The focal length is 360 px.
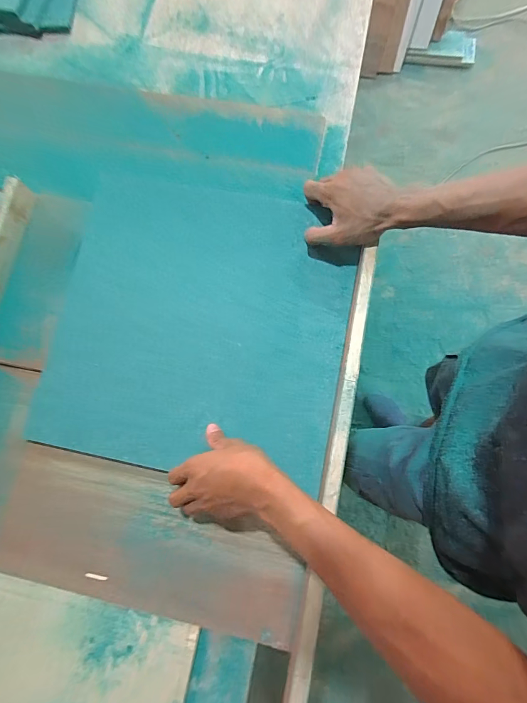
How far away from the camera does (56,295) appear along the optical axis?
536mm

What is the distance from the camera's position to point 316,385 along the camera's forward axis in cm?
47.8

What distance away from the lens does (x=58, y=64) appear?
0.629 metres

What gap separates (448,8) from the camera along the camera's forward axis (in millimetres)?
1397

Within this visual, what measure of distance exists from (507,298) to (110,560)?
1446 millimetres

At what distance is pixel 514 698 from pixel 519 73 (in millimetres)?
2017

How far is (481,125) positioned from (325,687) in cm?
209.2

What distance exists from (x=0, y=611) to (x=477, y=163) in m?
1.866

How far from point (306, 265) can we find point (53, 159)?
0.436 metres

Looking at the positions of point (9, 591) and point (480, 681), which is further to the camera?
point (9, 591)

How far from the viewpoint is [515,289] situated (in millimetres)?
1305

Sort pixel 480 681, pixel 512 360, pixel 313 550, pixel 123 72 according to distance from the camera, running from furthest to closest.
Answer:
pixel 123 72 > pixel 512 360 > pixel 313 550 > pixel 480 681

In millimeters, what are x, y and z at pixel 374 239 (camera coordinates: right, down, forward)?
(142, -144, 465)

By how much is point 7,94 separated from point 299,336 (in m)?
0.642

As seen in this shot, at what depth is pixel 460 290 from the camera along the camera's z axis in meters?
1.325

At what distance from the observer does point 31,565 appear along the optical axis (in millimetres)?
461

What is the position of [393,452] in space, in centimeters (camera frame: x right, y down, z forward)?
(21.3, 16.5, 59.4)

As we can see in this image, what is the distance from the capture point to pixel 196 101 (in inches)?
23.34

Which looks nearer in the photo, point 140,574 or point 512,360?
point 512,360

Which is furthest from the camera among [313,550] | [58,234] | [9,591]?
[58,234]

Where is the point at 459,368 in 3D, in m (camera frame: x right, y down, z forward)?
(0.271, 0.024, 0.500)

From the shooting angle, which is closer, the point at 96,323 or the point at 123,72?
the point at 96,323

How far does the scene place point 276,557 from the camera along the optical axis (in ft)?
1.468
